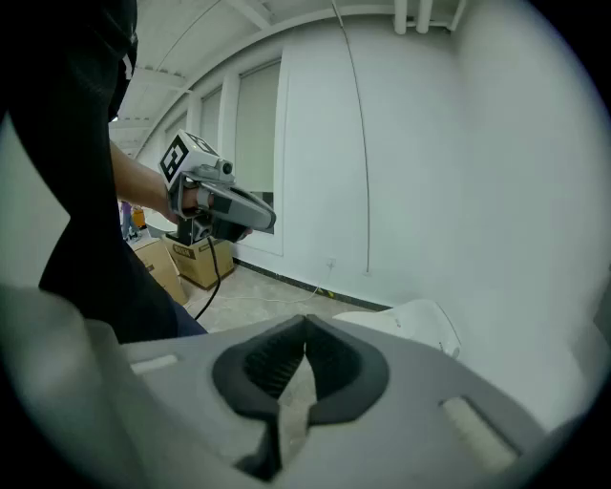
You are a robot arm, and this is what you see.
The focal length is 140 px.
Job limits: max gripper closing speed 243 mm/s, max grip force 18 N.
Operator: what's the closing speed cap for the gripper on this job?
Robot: The gripper closing speed is capped at 243 mm/s.
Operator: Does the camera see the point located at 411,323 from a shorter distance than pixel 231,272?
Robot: yes
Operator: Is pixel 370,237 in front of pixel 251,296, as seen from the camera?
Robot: yes
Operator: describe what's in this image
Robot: A fisheye view over a grey gripper with black jaws shows a person in dark clothes holding another gripper-like device with black-and-white markers, in a white room with cardboard boxes on the floor.
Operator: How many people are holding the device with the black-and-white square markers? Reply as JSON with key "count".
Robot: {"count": 1}
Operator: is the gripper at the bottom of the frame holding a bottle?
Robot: No, no bottle there.
